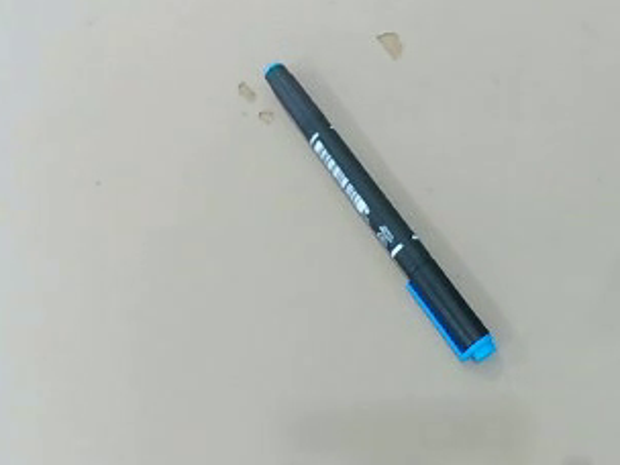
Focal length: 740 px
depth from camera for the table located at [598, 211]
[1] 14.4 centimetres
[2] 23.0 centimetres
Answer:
[2]
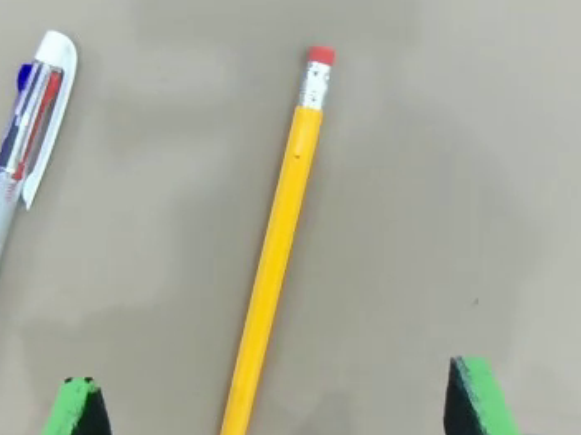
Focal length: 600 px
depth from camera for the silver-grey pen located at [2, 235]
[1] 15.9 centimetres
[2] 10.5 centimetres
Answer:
[1]
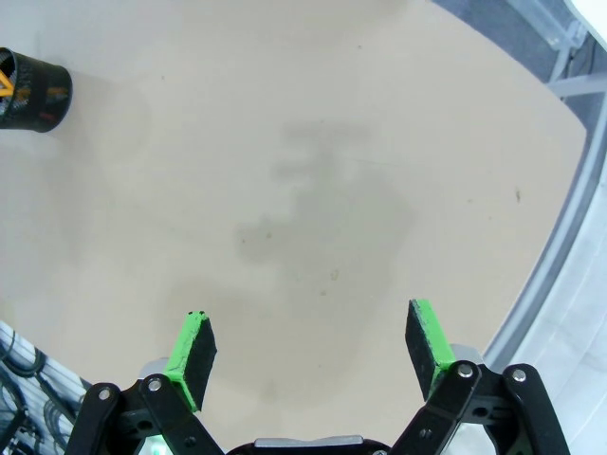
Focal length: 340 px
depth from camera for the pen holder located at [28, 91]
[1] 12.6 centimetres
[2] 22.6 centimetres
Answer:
[2]
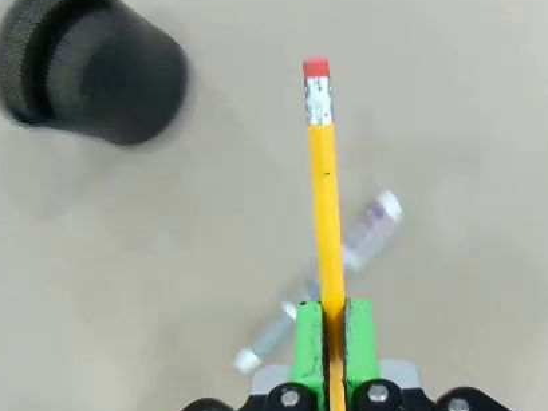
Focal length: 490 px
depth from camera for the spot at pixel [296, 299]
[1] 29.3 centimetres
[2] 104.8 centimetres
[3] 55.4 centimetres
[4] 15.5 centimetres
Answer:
[1]
